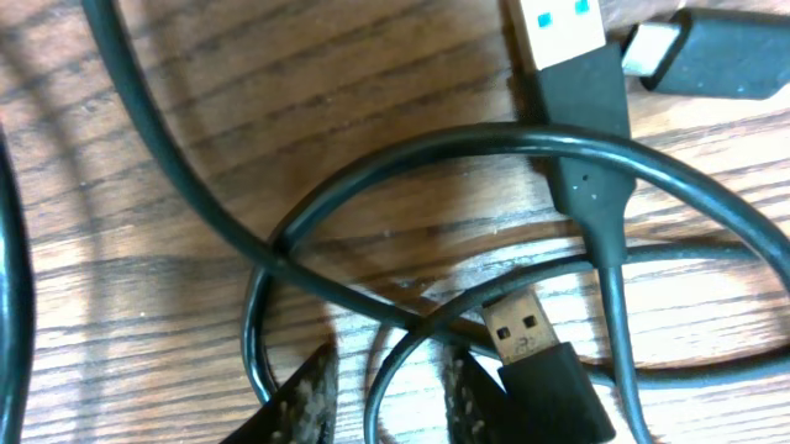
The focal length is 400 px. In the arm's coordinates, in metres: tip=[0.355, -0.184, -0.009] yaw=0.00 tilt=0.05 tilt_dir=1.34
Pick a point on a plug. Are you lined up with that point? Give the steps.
Plug: at (714, 54)
Spot straight below the gripper: (391, 364)
Gap right in the picture ≈ 0.050 m
Gap up in the picture ≈ 0.069 m
Picture right, in the arm's axes = (cos(yaw), sin(yaw)) = (cos(0.00), sin(0.00)) = (1.000, 0.000)
Picture up, in the arm's axes = (-sin(yaw), cos(yaw)) = (0.000, 1.000)
Move = gap right × picture right + gap up × picture up = 0.050 × (1.000, 0.000) + 0.069 × (0.000, 1.000) = (0.050, 0.069) m
New position = tip + move = (0.355, -0.184) + (0.050, 0.069) = (0.405, -0.115) m
Distance to move = √(0.050² + 0.069²) = 0.085 m
Lined up (within 0.02 m)? 0.085 ≥ 0.02, so no
